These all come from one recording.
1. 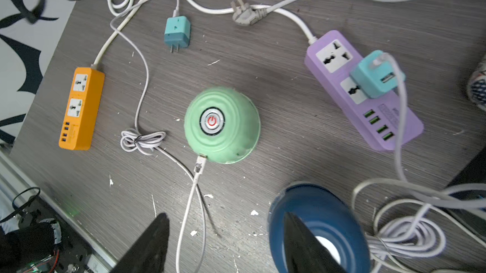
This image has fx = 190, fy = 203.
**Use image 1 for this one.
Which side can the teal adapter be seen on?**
right

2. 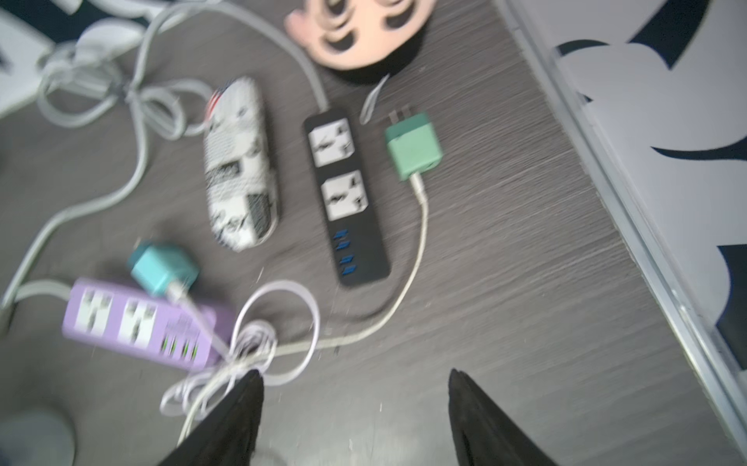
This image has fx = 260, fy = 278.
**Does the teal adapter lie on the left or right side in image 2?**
left

